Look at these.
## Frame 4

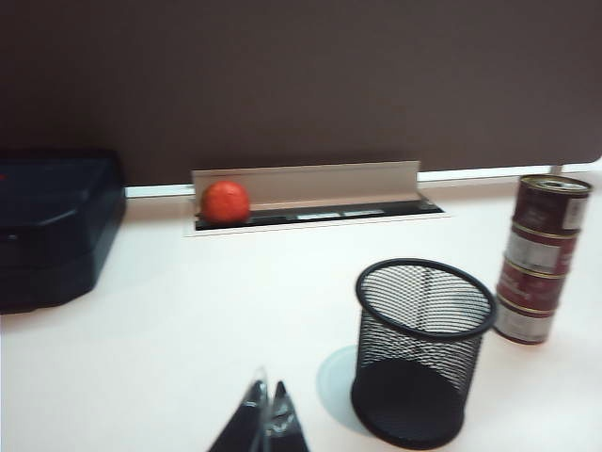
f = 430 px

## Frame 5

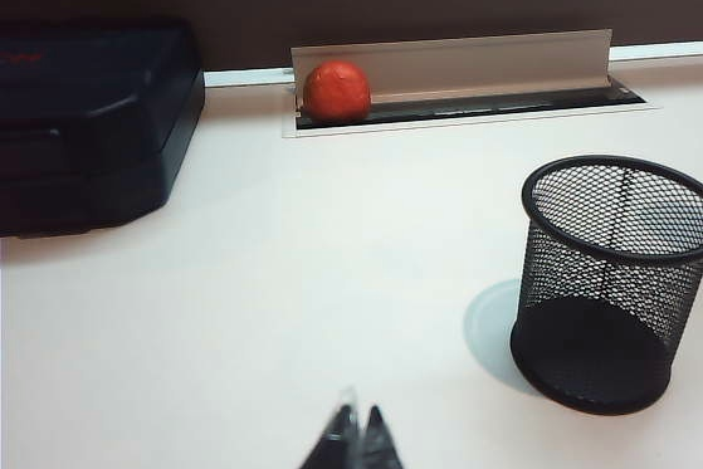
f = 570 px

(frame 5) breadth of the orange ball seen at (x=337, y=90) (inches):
2.8
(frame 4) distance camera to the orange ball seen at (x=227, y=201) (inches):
23.1
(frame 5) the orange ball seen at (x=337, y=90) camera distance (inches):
22.4
